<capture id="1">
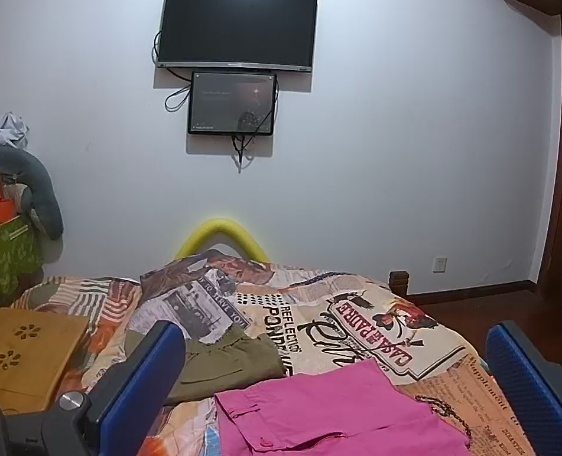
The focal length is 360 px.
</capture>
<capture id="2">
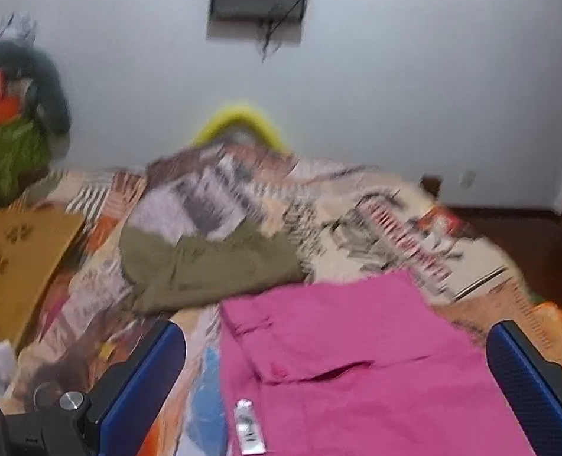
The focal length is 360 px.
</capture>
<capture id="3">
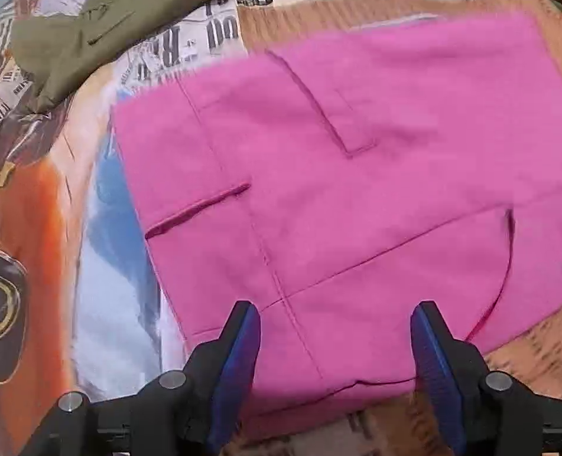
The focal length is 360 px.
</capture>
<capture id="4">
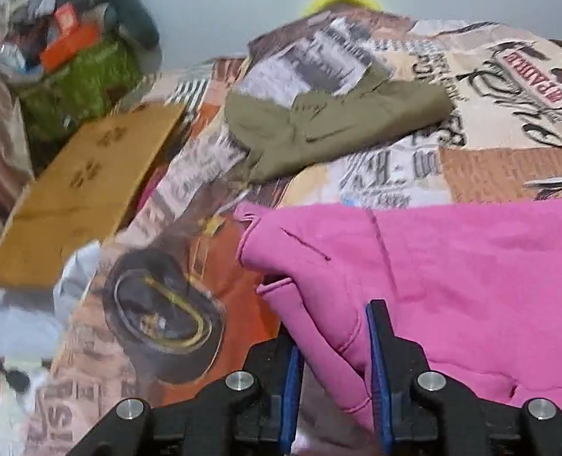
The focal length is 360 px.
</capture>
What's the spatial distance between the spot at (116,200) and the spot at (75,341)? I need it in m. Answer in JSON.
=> {"value_m": 0.34}
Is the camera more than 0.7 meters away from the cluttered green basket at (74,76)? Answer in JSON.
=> {"value": true}
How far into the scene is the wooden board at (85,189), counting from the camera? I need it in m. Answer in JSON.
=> {"value_m": 0.62}
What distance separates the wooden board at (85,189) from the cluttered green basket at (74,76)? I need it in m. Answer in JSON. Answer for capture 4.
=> {"value_m": 0.90}
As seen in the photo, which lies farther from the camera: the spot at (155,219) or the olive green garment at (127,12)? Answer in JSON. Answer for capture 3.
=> {"value": "olive green garment at (127,12)"}
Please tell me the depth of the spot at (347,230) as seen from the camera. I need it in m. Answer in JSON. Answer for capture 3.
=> {"value_m": 0.14}
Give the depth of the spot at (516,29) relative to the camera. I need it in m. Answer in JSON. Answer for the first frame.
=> {"value_m": 1.72}
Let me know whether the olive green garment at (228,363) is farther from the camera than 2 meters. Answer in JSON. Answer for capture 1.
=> {"value": false}
